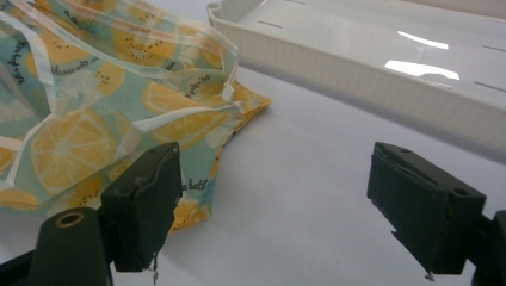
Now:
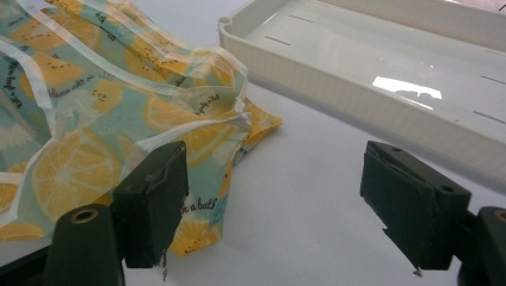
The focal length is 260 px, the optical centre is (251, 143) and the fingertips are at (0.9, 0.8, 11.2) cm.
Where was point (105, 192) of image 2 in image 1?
[100, 169]
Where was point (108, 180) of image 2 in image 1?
[103, 157]
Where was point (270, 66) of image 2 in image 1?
[259, 47]
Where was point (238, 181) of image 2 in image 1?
[227, 161]
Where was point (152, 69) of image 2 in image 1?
[142, 56]
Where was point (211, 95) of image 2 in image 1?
[201, 76]
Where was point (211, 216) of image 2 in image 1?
[201, 196]
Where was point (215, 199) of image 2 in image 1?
[205, 180]
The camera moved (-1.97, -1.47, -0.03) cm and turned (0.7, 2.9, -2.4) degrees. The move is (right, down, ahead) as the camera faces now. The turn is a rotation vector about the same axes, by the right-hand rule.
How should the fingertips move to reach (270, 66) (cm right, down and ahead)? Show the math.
In image 1: (259, 47)
Lens distortion: small
Corrected for the turn = (259, 47) rotated by (-0.7, -2.9, 2.4) degrees = (250, 51)
Parallax in x = 250 - 270 = -20 px
Pixels from centre = 250 - 251 = -1 px
Depth = (focal length * move right - pixels from centre * move ahead) / parallax = (260 * (-1.97) - (-1) * (-0.03)) / (-20) = (-512.2 - 0.03) / (-20) = -512.23 / (-20) = 25.6 cm
Right of the camera = (x - centre x) * depth / focal length = (270 - 251) * 25.6 / 260 = 1.9 cm
Down from the camera = (y - centre y) * depth / focal length = (66 - 143) * 25.6 / 260 = -7.6 cm
From the fingertips = (right, down, depth) - fingertips = (1.9, -7.6, 25.6) - (0.9, 0.8, 11.2) = (1.0, -8.4, 14.4) cm
Between the fingers? no
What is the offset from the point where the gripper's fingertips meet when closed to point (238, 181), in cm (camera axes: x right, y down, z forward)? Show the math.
In image 1: (227, 161)
Lens distortion: small
Corrected for the turn = (227, 161) rotated by (-0.7, -2.9, 2.4) degrees = (213, 163)
Parallax in x = 213 - 238 = -25 px
Pixels from centre = 213 - 251 = -38 px
Depth = (focal length * move right - pixels from centre * move ahead) / parallax = (260 * (-1.97) - (-38) * (-0.03)) / (-25) = (-512.2 - 1.14) / (-25) = -513.34 / (-25) = 20.5 cm
Right of the camera = (x - centre x) * depth / focal length = (238 - 251) * 20.5 / 260 = -1.0 cm
Down from the camera = (y - centre y) * depth / focal length = (181 - 143) * 20.5 / 260 = 3.0 cm
From the fingertips = (right, down, depth) - fingertips = (-1.0, 3.0, 20.5) - (0.9, 0.8, 11.2) = (-1.9, 2.2, 9.3) cm
Between the fingers? no
